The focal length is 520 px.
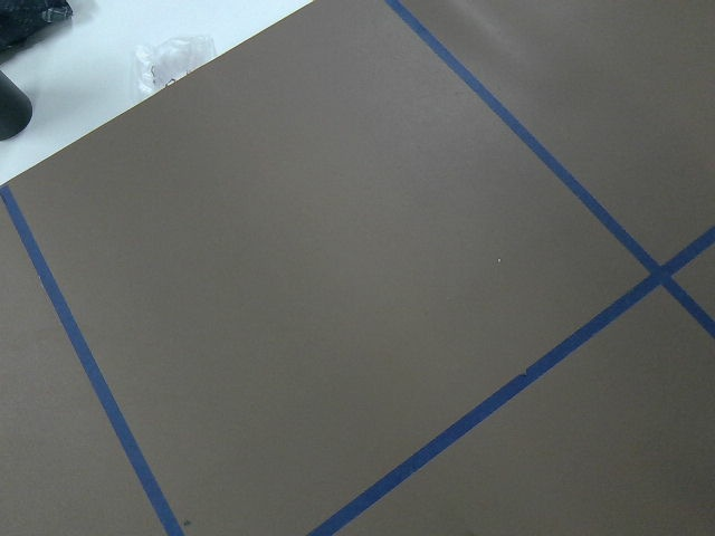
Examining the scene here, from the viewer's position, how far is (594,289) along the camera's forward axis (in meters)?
0.401

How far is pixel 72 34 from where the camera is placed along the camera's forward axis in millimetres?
659

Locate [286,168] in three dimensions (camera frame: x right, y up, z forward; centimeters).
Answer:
(-6.2, 9.0, 45.6)

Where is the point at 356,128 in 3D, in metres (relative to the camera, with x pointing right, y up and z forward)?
(-0.001, 0.127, 0.464)

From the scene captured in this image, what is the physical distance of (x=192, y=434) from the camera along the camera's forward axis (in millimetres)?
389

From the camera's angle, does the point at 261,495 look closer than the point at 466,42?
Yes

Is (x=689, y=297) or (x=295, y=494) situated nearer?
(x=295, y=494)

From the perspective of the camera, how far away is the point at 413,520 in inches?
14.14

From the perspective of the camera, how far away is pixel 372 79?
47.9 cm

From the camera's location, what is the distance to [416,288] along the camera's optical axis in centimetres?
41.2

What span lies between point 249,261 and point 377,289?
109 mm

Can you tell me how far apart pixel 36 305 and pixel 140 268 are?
0.299 feet

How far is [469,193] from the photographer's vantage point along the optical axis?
0.435 meters

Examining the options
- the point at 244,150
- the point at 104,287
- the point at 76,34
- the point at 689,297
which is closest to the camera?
the point at 689,297

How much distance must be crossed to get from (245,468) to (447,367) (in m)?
0.166

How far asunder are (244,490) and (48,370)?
0.187 metres

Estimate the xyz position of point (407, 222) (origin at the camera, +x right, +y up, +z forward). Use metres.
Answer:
(0.041, 0.040, 0.431)

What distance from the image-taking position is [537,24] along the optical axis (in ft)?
1.596

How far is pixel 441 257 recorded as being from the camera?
41.9cm

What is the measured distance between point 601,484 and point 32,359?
0.441 metres

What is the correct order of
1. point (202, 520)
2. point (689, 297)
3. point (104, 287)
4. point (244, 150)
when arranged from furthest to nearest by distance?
point (244, 150), point (104, 287), point (689, 297), point (202, 520)

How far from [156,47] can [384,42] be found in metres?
0.316

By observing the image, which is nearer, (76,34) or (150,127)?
(150,127)
